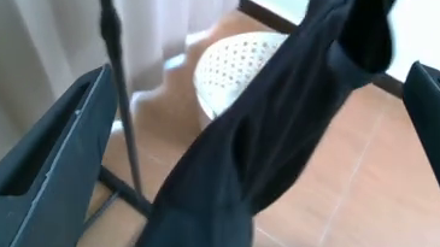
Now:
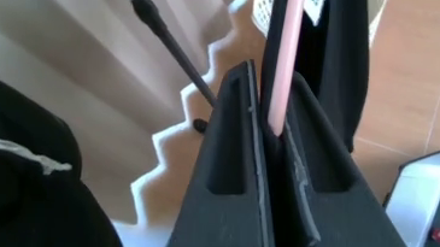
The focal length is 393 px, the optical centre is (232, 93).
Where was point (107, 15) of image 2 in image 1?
[53, 24]
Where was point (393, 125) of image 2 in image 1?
[291, 222]
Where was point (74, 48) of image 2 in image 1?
[3, 44]
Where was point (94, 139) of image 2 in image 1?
out of view
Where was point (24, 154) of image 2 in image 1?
out of view
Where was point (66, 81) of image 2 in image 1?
out of view
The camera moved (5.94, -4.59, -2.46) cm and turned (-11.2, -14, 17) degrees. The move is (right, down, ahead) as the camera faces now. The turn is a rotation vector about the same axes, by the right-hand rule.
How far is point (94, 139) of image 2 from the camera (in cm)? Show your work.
Match in image 1: out of view, so can't triangulate
Estimated depth ~ 108.1 cm
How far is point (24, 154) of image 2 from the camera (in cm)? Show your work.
Match in image 1: out of view, so can't triangulate
Estimated depth ~ 47.2 cm
